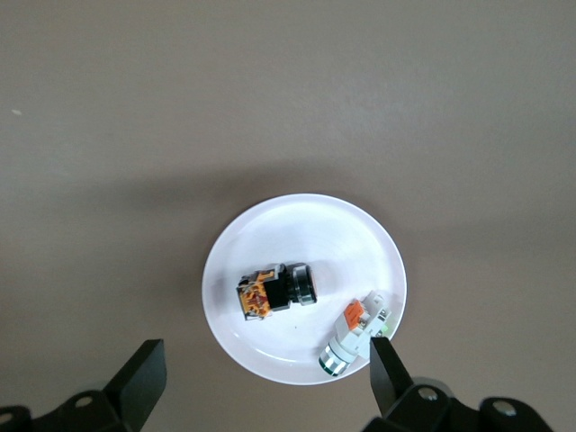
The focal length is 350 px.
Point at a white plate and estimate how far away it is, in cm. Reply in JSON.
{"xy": [320, 231], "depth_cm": 31.8}
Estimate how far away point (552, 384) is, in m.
0.35
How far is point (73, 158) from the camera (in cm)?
30.9
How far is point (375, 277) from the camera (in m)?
0.33
